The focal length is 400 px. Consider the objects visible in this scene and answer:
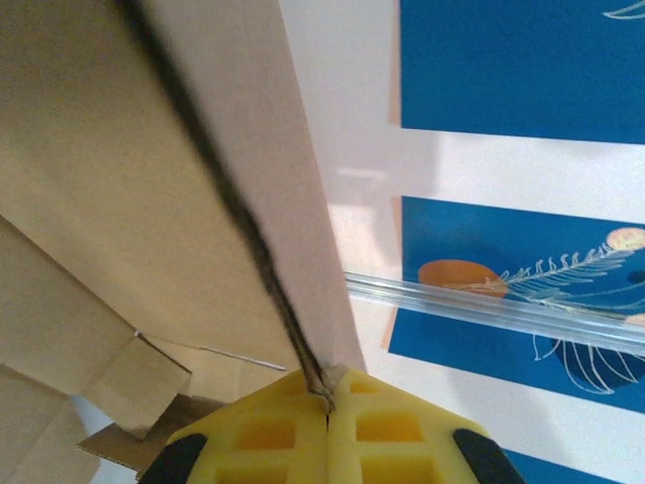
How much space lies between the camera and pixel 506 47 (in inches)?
15.19

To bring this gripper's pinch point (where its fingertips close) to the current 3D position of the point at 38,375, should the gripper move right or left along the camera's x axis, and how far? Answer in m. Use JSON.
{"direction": "left", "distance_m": 0.152}

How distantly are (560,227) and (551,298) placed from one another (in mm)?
199

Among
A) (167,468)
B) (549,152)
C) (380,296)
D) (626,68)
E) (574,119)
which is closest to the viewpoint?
(167,468)

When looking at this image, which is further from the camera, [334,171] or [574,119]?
[334,171]

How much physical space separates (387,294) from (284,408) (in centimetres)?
75.7

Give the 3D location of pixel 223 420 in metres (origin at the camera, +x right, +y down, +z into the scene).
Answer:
(-0.017, 0.031, 0.067)

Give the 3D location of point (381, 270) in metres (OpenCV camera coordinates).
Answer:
(0.117, 0.059, 0.794)

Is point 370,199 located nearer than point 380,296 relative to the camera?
Yes

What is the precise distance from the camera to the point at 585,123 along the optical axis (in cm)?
42.1

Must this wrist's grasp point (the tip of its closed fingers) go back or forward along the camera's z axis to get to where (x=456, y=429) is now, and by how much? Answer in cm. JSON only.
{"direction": "back", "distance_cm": 3.0}

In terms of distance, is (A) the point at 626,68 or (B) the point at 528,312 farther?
(B) the point at 528,312

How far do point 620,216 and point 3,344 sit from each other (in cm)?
62.7

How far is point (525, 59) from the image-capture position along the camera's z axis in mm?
389

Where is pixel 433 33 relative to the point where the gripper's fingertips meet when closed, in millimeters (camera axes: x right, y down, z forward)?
(110, -244, 302)

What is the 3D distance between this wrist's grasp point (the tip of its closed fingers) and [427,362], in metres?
0.695

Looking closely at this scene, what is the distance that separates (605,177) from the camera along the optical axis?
0.467 m

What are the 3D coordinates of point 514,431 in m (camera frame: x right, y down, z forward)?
(0.315, 0.312, 0.646)

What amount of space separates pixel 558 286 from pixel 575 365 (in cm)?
15.0

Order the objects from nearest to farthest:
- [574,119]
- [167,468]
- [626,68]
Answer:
[167,468] < [626,68] < [574,119]

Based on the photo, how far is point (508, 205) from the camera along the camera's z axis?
548 millimetres

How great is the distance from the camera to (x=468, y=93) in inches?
17.14

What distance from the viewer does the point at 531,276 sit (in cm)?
66.0

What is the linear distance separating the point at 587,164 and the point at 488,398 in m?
0.424

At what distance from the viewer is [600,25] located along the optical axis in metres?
0.348

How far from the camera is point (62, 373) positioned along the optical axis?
217 millimetres

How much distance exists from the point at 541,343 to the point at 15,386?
0.765 m
